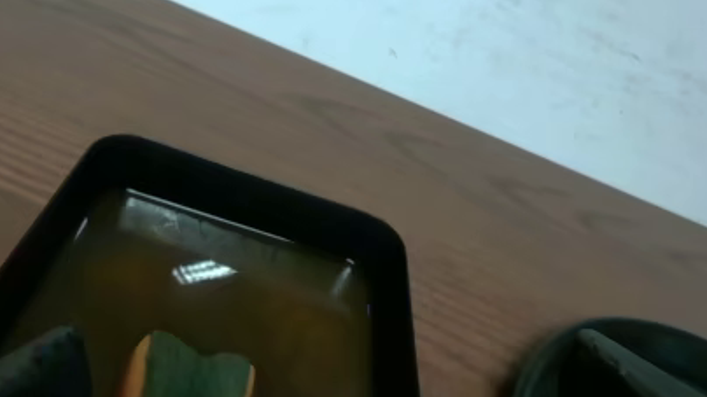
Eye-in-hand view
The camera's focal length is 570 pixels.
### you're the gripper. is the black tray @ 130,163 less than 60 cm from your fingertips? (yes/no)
yes

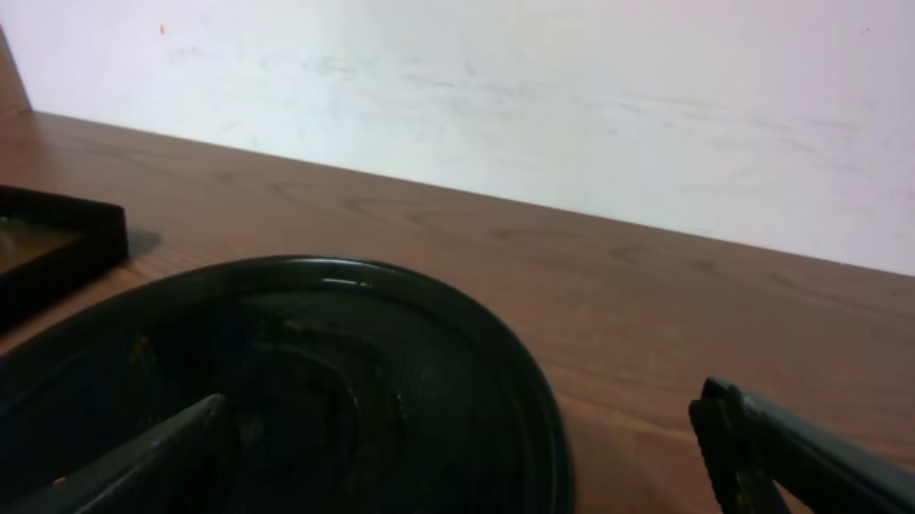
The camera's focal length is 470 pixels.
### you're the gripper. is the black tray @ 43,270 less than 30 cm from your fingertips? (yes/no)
no

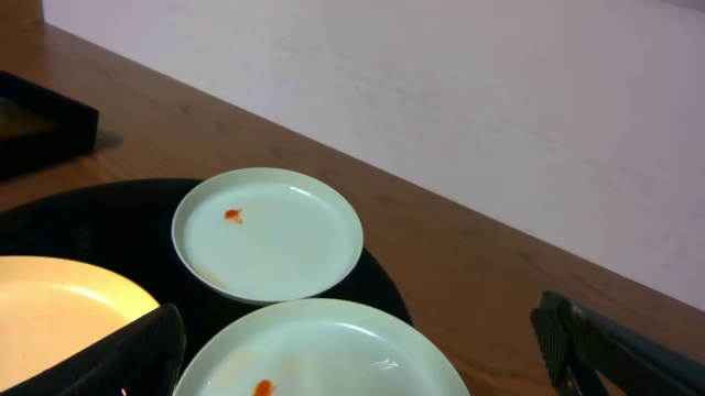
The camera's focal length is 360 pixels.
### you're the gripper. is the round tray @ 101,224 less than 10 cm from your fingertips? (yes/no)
no

